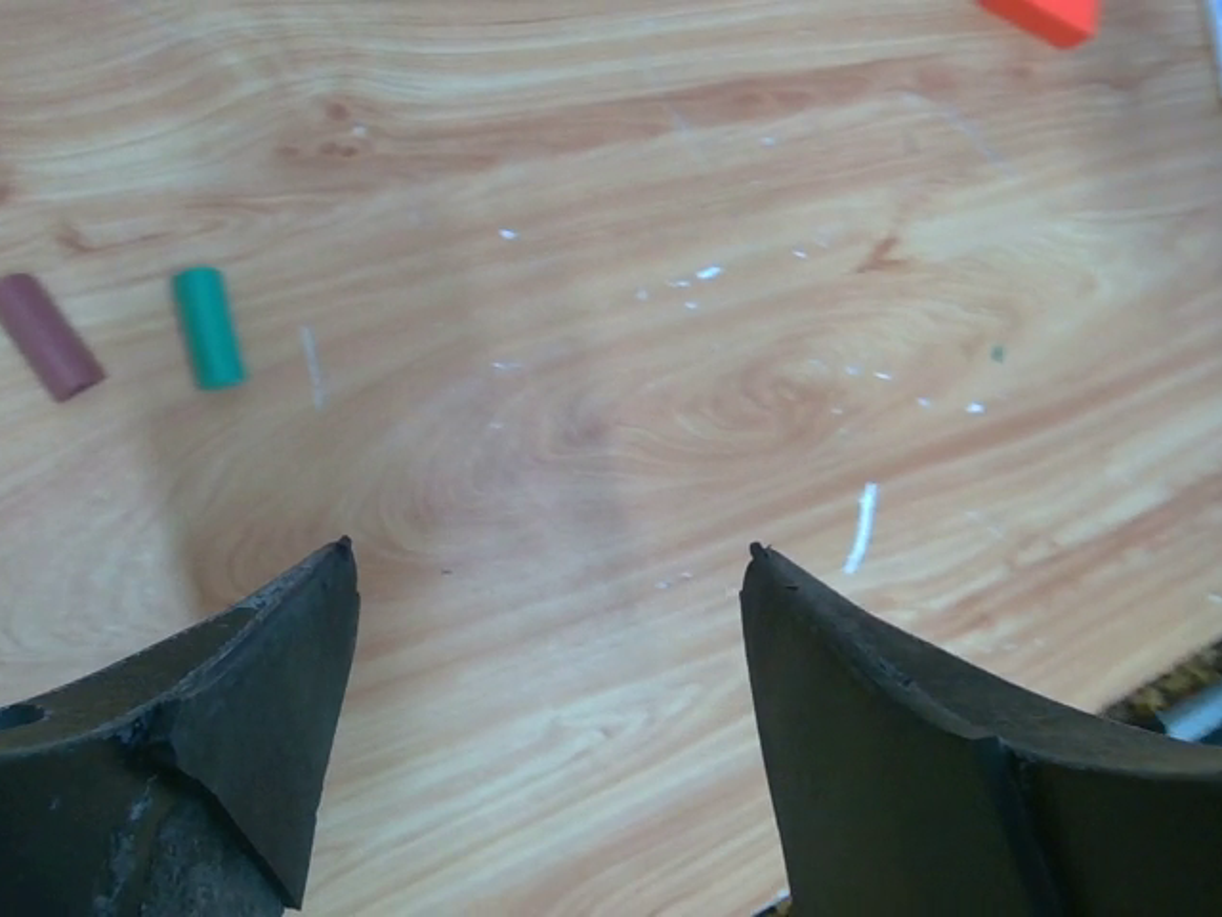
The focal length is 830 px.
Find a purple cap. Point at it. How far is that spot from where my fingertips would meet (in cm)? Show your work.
Where the fingertips would meet: at (551, 563), depth ≈ 14.9 cm
Purple cap: at (29, 316), depth ≈ 19.6 cm
Forward = object depth − fingertip depth = 19.6 − 14.9 = 4.7 cm
Right of the fingertips ≈ -12.5 cm
Down from the fingertips ≈ -5.3 cm
Distance = √(forward² + right² + down²) = √(4.7² + (-12.5)² + (-5.3)²) = 14.4 cm
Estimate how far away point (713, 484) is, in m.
0.274
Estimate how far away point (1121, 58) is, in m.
0.353
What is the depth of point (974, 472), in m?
0.316
